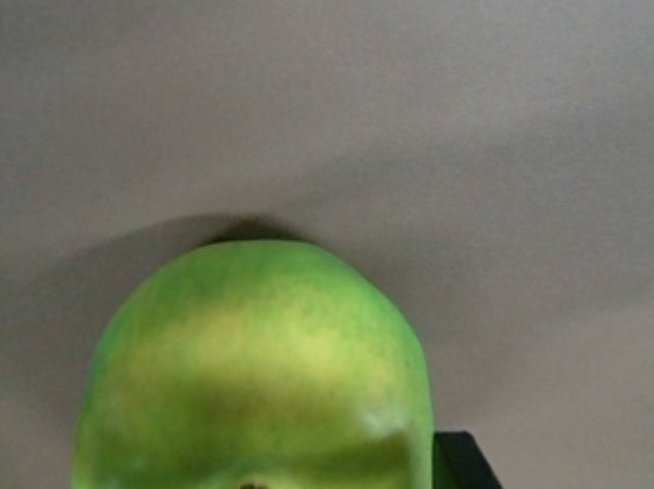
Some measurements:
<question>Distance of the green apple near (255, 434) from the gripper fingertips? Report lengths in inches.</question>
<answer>1.1</answer>
